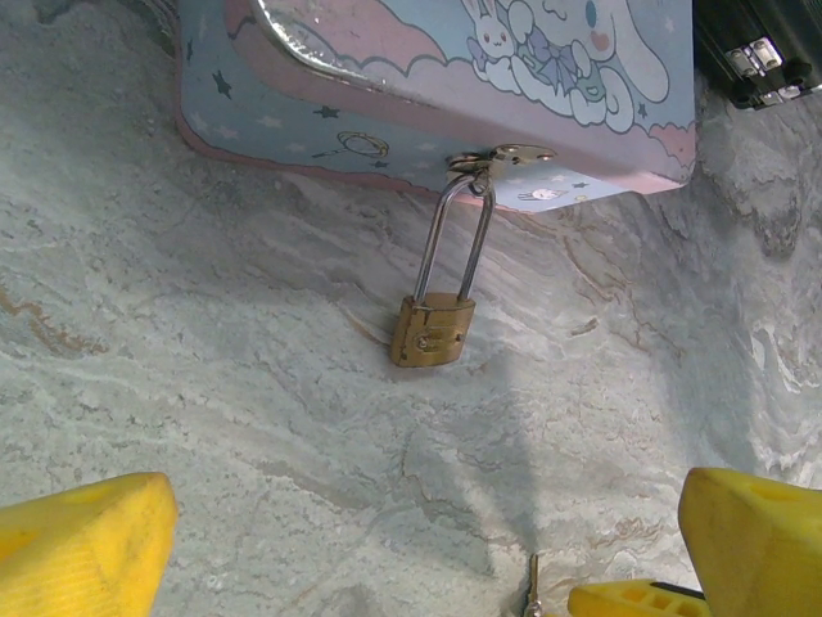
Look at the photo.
Input: To avoid the silver shackle, does the gripper go right or left?
Output: left
Input: Is the brass padlock farther from the gripper's fingertips than 6.1 cm, taking the shortest straight path? Reply YES or NO.
Output: YES
Input: can you tell me if the brass padlock is down or up from the silver shackle in the picture?
Output: down
